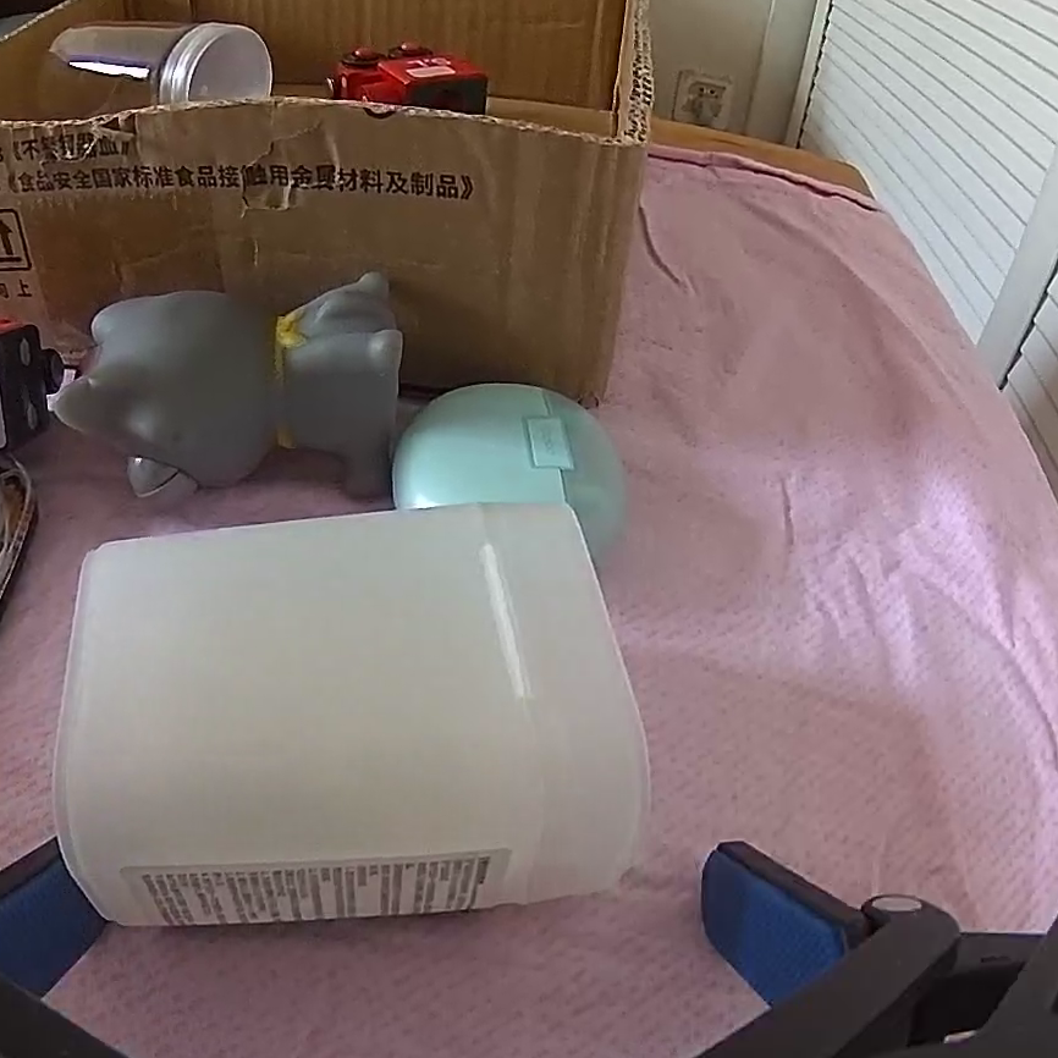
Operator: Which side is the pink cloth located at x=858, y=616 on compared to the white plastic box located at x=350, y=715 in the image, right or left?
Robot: right
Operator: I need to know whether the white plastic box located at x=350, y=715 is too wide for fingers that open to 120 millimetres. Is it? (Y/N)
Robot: N
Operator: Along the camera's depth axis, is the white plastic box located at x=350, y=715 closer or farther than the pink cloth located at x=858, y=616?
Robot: closer
